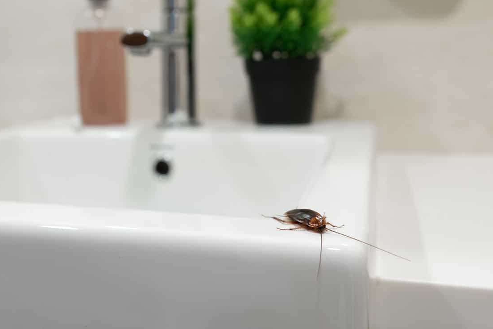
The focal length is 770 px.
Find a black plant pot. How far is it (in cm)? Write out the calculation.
Location: (283, 89)
Endpoints: (255, 114), (319, 57)
Span in the image = √((319 − 255)² + (114 − 57)²) = 86 px
Actual span ≈ 9.6 cm
Depth = focal length × actual span ÷ span in the image = 770 × 9.6 ÷ 86 = 86.0 cm
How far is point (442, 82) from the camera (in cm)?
90.5
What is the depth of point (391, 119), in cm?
92.9
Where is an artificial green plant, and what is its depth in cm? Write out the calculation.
Location: (283, 14)
Endpoints: (230, 9), (344, 29)
Span in the image = √((344 − 230)² + (29 − 9)²) = 116 px
Actual span ≈ 12.8 cm
Depth = focal length × actual span ÷ span in the image = 770 × 12.8 ÷ 116 = 85.0 cm
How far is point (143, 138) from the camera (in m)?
0.866
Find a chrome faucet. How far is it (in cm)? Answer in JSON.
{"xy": [171, 50], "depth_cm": 89.7}
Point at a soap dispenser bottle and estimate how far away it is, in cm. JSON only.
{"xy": [101, 58], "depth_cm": 88.4}
